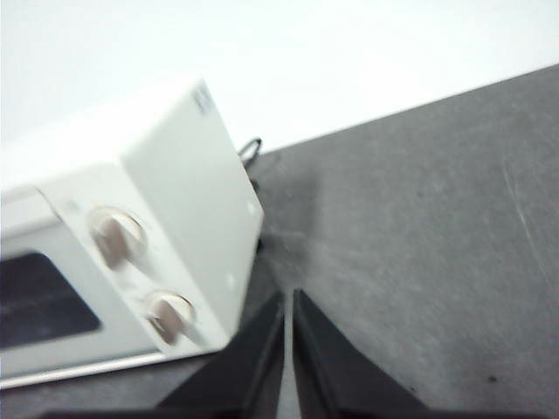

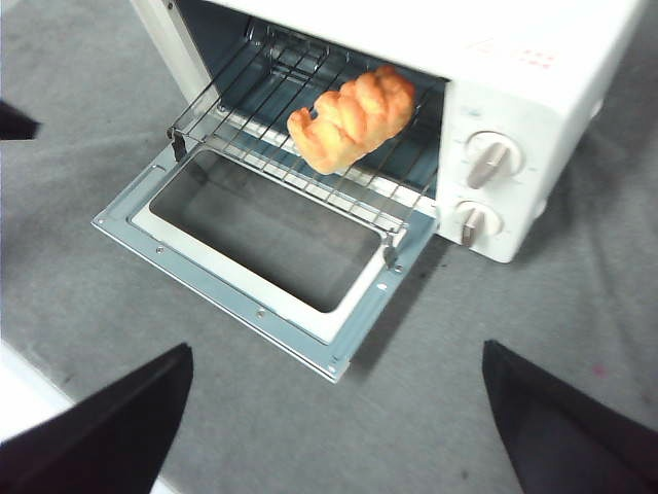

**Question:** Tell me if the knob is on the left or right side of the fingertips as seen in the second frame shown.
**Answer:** right

